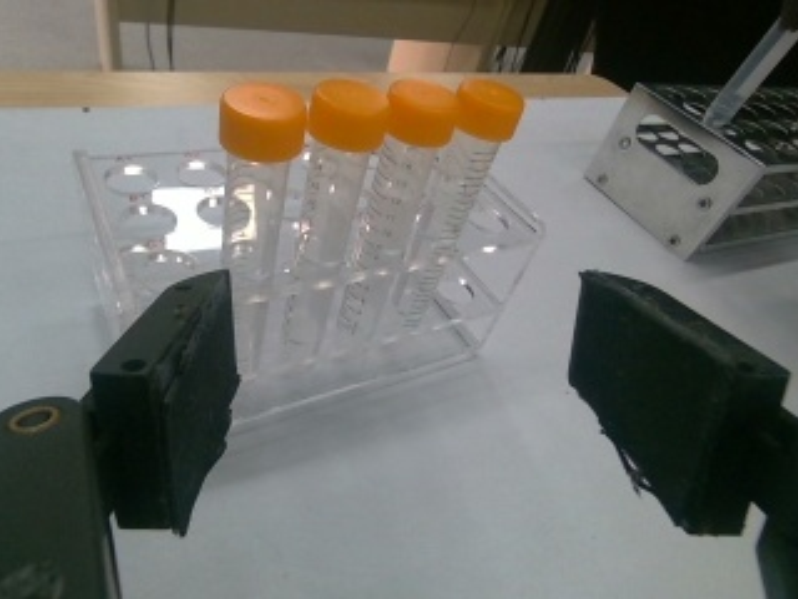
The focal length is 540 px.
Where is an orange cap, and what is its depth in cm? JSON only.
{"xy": [263, 106], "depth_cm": 12.6}
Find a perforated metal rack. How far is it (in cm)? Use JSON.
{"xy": [766, 178], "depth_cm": 32.0}
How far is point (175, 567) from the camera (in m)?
0.162
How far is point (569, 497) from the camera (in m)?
0.206
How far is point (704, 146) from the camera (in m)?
0.328
